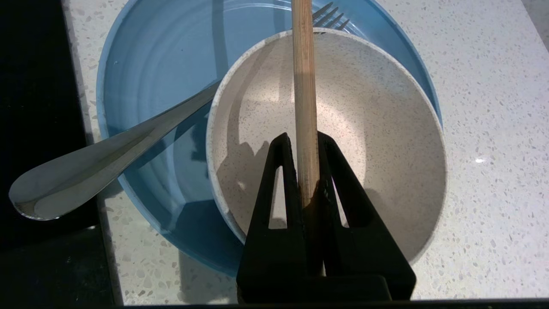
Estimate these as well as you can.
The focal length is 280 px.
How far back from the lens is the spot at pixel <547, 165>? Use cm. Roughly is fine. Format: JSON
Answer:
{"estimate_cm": 25}
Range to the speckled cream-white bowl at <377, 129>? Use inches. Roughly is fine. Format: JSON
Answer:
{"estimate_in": 7}
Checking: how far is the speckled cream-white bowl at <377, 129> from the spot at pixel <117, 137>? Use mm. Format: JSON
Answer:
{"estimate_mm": 144}
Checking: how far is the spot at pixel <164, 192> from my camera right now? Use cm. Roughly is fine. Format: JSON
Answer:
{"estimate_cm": 14}
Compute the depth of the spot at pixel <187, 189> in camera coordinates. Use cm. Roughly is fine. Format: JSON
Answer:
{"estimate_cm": 15}
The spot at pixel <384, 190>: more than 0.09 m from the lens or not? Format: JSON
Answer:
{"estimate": true}
